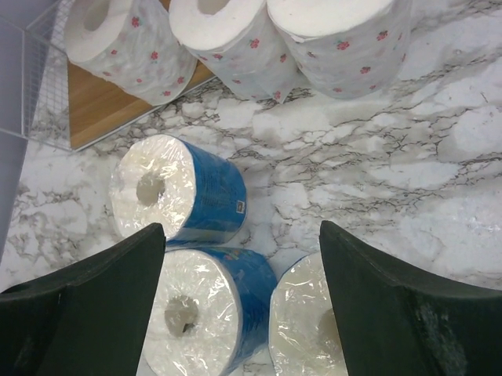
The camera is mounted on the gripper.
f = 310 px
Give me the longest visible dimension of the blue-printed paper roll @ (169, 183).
0.144 m.
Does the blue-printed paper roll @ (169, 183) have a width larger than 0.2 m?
No.
